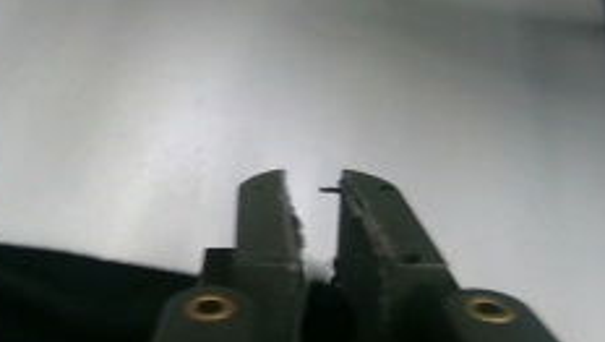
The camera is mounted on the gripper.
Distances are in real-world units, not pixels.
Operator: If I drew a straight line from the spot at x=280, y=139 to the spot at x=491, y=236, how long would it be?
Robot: about 6.6 centimetres
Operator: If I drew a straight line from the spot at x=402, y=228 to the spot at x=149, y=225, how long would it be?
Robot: about 7.6 centimetres
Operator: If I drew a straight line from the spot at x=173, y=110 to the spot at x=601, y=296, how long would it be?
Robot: about 13.1 centimetres
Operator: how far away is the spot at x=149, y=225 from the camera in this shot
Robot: about 14.4 centimetres
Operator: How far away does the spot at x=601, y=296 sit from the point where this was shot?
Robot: about 16.1 centimetres
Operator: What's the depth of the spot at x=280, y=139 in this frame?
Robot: about 16.5 centimetres
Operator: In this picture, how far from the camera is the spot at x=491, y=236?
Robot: about 16.4 centimetres
